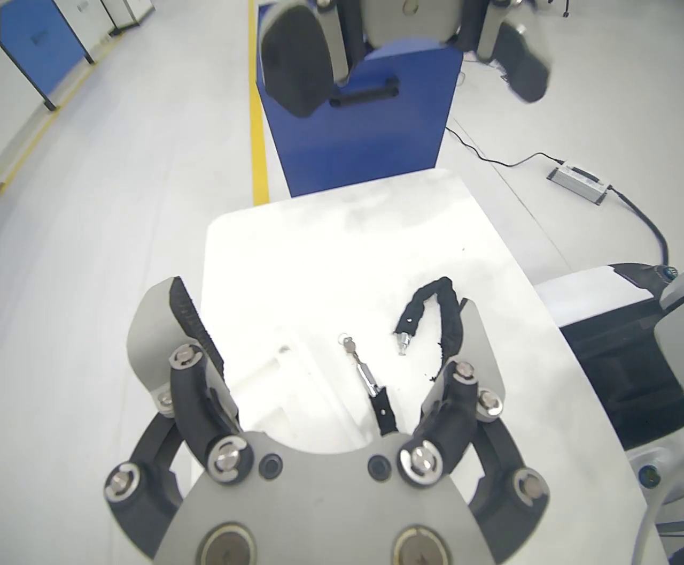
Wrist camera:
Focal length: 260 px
What depth does the camera see pixel (572, 191) at?
Answer: 4.2 ft
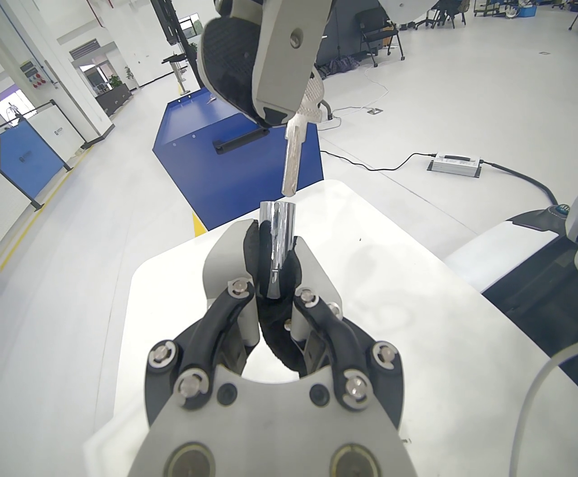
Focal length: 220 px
What depth does the camera see pixel (290, 374) at?
Answer: 1.0 ft
